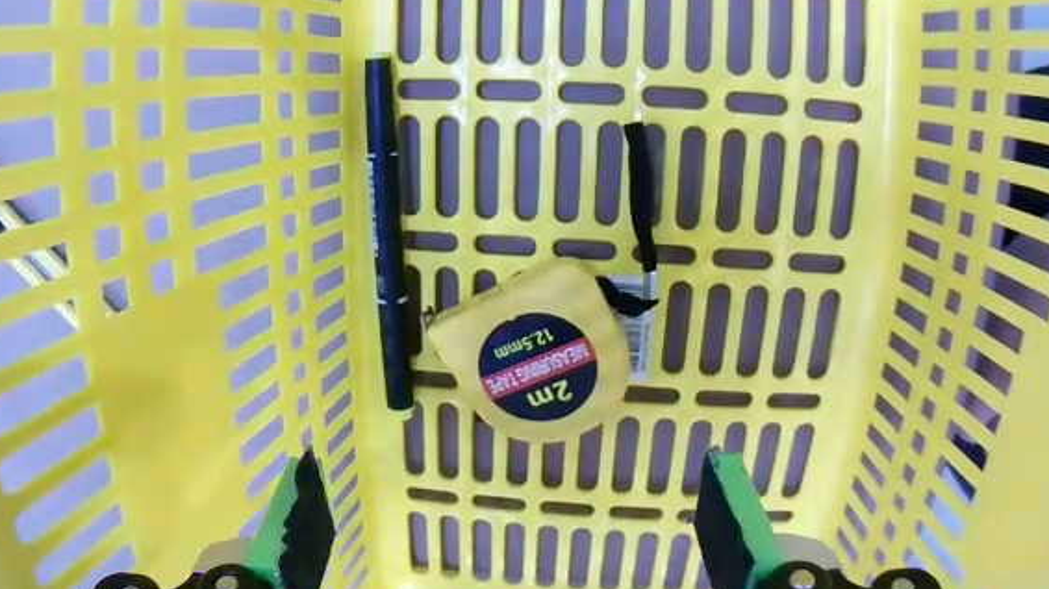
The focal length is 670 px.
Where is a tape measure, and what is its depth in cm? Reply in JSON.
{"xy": [536, 350], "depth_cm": 21.9}
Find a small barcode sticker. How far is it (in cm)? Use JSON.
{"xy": [640, 326], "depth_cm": 23.4}
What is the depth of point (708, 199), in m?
0.219
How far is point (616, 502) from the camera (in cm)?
25.4
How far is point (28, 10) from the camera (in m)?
0.242
